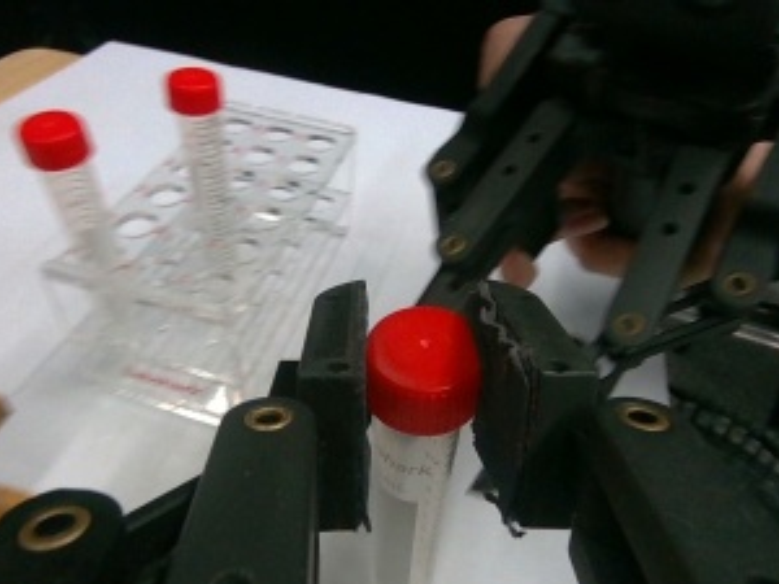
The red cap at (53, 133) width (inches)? 0.7 inches
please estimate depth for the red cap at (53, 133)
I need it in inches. 7.0 inches
